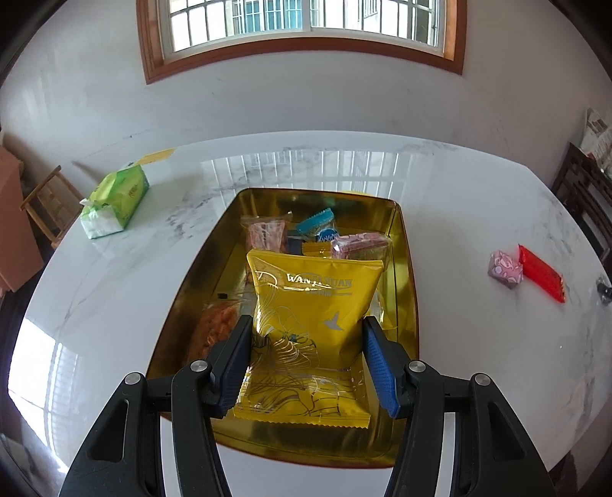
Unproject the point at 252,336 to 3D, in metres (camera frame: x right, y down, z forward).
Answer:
(-0.025, 0.036, 0.103)

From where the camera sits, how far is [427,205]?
310mm

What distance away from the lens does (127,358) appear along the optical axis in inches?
6.72

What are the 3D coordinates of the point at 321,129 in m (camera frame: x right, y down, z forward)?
(0.068, -0.610, 0.986)

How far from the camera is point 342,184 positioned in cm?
34.2

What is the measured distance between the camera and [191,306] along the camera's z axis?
177 millimetres

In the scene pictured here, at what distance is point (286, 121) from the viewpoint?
95.1 cm

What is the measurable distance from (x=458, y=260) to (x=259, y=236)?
0.229 m

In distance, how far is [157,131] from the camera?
2.900ft

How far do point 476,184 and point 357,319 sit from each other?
0.446m

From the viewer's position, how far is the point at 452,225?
280mm

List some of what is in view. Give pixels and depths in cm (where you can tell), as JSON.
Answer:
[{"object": "gold tin", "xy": [402, 268], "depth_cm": 19.0}, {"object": "yellow packet", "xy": [312, 321], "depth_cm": 10.1}, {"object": "tissue pack", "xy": [115, 203], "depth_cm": 27.5}, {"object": "red packet", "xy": [541, 277]}, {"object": "bench", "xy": [115, 291], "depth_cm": 22.3}, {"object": "pink wrapped snack", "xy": [505, 268], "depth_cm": 20.3}]

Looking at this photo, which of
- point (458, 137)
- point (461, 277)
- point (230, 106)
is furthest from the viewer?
point (458, 137)

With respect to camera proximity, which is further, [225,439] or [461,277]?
[461,277]

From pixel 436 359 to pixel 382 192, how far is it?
0.802 feet

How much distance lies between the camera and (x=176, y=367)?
152mm

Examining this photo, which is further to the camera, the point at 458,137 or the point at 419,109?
the point at 458,137

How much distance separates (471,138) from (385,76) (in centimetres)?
63.7
